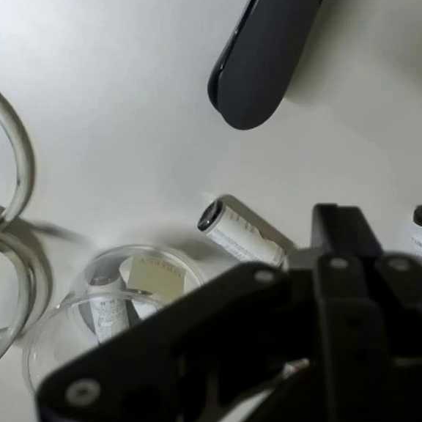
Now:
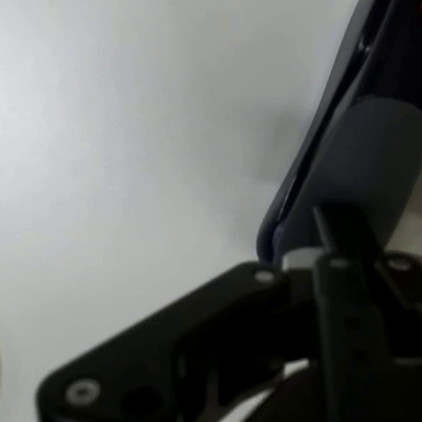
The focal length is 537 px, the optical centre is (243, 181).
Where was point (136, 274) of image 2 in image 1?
[126, 104]
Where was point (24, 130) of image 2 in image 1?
out of view
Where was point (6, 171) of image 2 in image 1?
[41, 27]
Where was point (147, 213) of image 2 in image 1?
[134, 61]
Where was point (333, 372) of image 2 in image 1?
on the gripper
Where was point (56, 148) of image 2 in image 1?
[73, 12]
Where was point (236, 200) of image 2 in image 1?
[193, 55]
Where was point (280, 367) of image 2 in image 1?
on the gripper
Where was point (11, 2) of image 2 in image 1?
out of view
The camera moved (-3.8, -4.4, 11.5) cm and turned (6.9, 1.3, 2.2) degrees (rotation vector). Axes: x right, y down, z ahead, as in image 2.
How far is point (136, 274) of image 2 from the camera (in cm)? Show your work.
Same point in image 1: (126, 104)
Lens distortion: small
Without the rotation = (126, 104) rotated by (-6.9, -1.3, -2.2) degrees = (113, 174)
Shift in y = 174 - 274 = -100 px
Pixels from centre = 174 - 181 = -7 px
Depth = (focal length * move down - pixels from centre * move ahead) / shift = (537 * (-4.4) - (-7) * 11.5) / (-100) = (-2362.8 - (-80.5)) / (-100) = -2282.3 / (-100) = 22.8 cm
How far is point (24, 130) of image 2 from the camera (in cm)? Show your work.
Same point in image 1: out of view, so can't triangulate
Depth ≈ 21.0 cm
